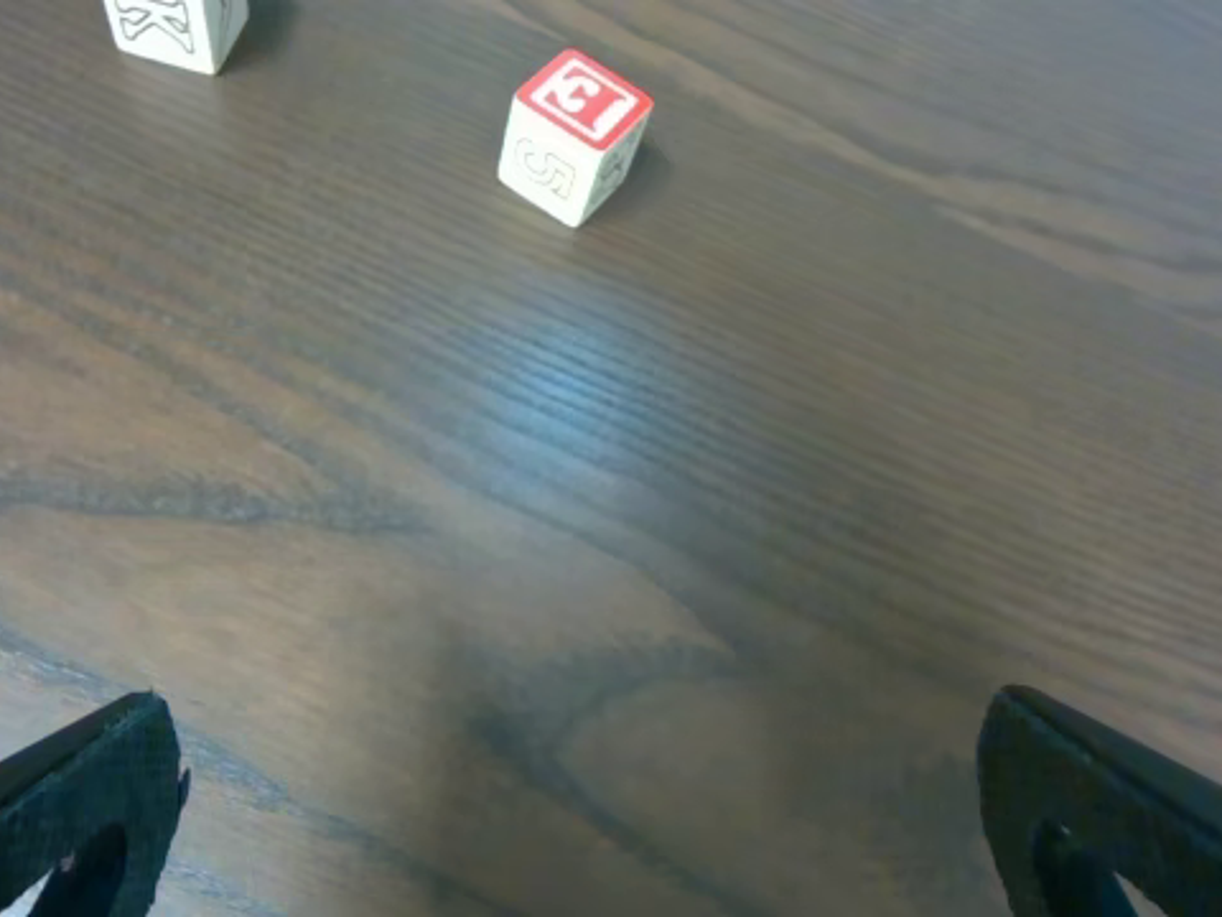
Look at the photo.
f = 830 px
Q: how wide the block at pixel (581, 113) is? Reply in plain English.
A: The physical width of the block at pixel (581, 113) comes out to 3.8 cm.
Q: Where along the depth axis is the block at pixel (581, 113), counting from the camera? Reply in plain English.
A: The camera is separated from the block at pixel (581, 113) by 22.1 cm.
